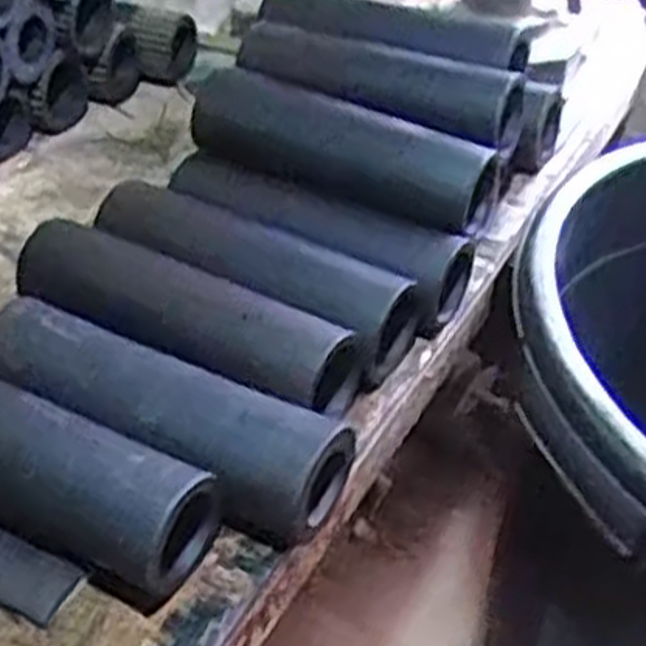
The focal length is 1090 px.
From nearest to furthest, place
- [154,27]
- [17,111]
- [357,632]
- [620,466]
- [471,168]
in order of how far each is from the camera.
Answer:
[620,466]
[471,168]
[17,111]
[154,27]
[357,632]

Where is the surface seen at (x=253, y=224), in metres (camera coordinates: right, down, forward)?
(-0.037, -0.053, 0.584)

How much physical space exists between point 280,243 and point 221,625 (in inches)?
8.29

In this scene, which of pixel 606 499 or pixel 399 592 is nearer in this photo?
pixel 606 499

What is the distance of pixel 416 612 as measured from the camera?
3.556ft

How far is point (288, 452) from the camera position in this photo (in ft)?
1.541

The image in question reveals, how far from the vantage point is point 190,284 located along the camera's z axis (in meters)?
0.542

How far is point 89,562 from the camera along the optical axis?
17.86 inches

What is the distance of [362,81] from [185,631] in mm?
354

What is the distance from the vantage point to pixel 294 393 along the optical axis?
19.76 inches

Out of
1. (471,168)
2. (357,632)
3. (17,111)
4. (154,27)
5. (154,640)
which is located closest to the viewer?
(154,640)

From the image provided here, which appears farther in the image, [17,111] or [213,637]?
[17,111]

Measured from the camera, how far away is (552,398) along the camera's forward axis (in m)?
0.577

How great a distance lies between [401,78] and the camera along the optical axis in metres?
0.652

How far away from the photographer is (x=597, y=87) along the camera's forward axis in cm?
85.4

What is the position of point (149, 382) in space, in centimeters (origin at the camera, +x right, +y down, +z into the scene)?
(-7.9, 2.7, 49.6)

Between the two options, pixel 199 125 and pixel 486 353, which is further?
pixel 486 353

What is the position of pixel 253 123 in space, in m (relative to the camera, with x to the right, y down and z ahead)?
(-0.039, -0.113, 0.618)

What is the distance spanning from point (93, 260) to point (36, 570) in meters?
0.166

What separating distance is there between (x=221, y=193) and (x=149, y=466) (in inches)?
8.21

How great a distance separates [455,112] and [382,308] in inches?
6.43

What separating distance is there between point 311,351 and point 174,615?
0.438ft

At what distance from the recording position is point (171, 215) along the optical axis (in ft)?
1.956
